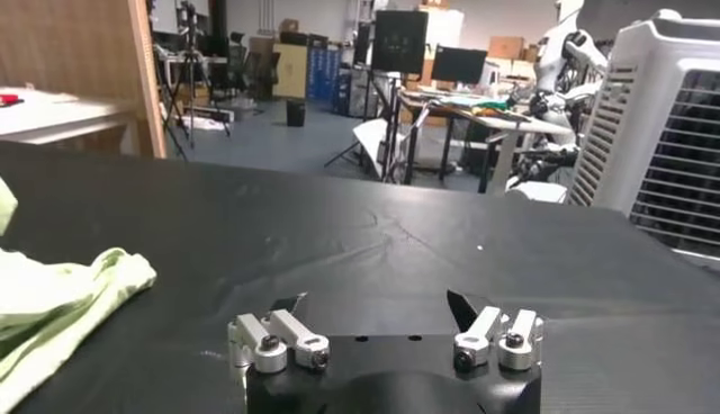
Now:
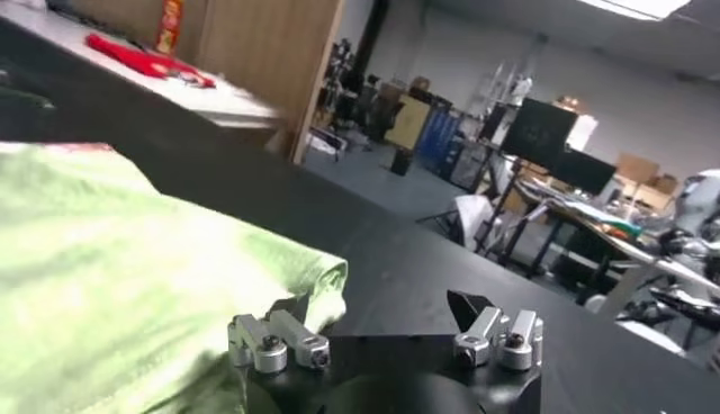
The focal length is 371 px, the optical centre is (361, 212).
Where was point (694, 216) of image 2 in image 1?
[549, 75]
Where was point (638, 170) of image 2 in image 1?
[508, 48]
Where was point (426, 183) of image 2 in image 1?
[328, 125]
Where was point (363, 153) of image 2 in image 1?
[255, 117]
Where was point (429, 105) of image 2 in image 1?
[305, 46]
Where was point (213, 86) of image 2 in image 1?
[19, 100]
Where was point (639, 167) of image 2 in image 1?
[508, 45]
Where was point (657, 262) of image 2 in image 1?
[519, 126]
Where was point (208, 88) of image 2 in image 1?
[14, 104]
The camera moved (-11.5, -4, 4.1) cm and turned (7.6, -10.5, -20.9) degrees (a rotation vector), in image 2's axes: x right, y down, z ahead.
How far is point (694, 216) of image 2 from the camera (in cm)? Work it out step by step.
Match in image 1: (549, 75)
Lens distortion: small
With the camera's turn undone = (549, 75) rotated by (-7.6, 10.5, 20.9) degrees = (669, 209)
Shift in x = 669 − 694 = -25 px
Pixels from centre = 669 − 361 = 308 px
Depth = (focal length × move right − pixels from centre × move ahead) / shift = (371 × (-11.5) − 308 × 4.1) / (-25) = (-4266.5 − 1262.8) / (-25) = -5529.3 / (-25) = 221.2 cm
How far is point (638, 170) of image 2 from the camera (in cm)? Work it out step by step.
Match in image 1: (508, 48)
Lens distortion: small
With the camera's turn undone = (508, 48) rotated by (-7.6, 10.5, 20.9) degrees = (630, 168)
Shift in x = 630 − 638 = -8 px, too small to triangulate
Estimated depth ≈ 622.3 cm
